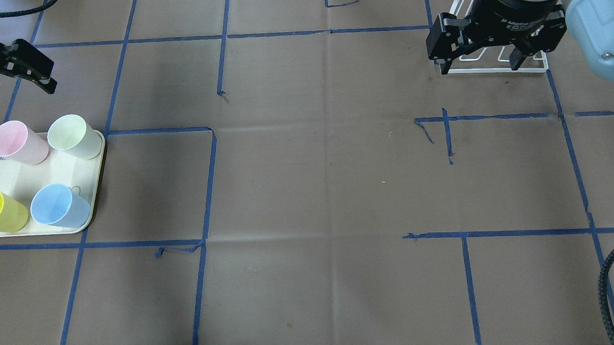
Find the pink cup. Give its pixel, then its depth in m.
(11, 139), 0.864 m
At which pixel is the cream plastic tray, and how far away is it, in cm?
(56, 195), 80.2 cm
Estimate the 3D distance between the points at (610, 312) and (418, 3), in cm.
72.3
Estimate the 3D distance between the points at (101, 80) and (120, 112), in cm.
10.9
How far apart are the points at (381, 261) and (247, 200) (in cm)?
28.2
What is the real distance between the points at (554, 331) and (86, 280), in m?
0.839
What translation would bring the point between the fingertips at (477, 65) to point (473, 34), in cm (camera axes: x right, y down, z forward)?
-3.7, -2.1, -8.6
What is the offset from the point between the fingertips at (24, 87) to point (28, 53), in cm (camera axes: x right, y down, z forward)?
6.5, -3.6, -8.4
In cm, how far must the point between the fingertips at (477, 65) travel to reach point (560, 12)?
12.0
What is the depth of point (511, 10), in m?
0.401
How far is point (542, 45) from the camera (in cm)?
50.4
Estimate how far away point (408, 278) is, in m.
0.748
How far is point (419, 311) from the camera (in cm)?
72.5
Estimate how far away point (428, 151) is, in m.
0.845
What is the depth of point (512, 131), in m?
0.857
